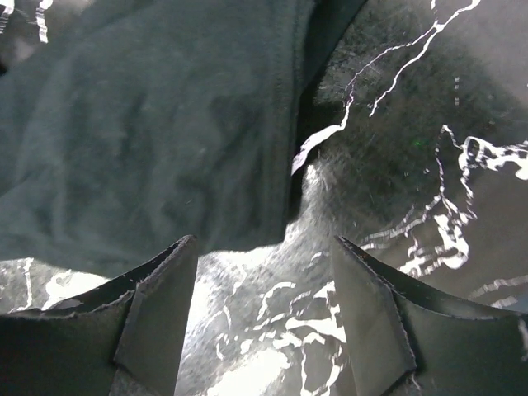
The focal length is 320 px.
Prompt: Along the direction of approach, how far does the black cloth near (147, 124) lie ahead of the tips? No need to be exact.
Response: 5 centimetres.

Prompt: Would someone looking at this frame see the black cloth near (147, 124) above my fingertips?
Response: Yes.

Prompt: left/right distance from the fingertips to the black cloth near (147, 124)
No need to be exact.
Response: 6 centimetres to the left.

